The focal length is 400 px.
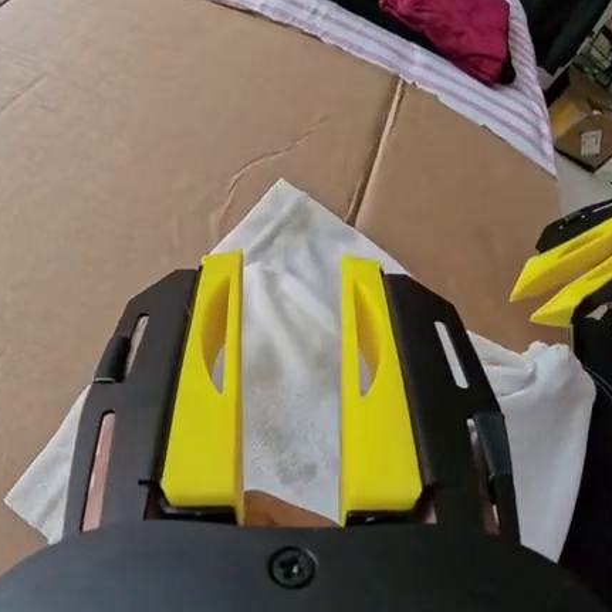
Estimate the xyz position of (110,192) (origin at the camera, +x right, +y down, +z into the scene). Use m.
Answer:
(-0.197, -0.111, 0.360)

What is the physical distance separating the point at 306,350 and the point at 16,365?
0.249m

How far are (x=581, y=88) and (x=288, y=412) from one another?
262.4 cm

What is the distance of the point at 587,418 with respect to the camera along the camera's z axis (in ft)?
1.282

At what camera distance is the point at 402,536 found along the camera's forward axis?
5.5 cm

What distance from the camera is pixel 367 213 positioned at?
432 mm

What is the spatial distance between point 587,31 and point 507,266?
75.66 inches

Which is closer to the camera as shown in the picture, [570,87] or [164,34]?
[164,34]

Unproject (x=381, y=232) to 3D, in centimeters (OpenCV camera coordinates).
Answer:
(8.3, -8.0, 42.9)

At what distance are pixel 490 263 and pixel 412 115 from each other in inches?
9.16

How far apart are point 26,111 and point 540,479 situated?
2.290 feet

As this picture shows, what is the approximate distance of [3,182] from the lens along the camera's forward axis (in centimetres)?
33.0

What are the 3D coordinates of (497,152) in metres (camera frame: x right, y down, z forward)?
(0.300, -0.229, 0.550)

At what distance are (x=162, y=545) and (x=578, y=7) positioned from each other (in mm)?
2323

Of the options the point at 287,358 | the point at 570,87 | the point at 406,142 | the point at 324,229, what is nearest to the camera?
the point at 287,358

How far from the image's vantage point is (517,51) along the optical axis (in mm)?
745

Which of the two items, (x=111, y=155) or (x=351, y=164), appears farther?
(x=351, y=164)

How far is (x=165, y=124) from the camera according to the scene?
401 mm

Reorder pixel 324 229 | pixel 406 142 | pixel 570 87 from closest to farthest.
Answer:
pixel 324 229, pixel 406 142, pixel 570 87

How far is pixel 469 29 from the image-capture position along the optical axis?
64.7 cm

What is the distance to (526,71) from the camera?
71.5 centimetres

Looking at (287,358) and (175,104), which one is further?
(175,104)

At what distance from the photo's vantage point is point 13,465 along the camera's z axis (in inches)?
10.32
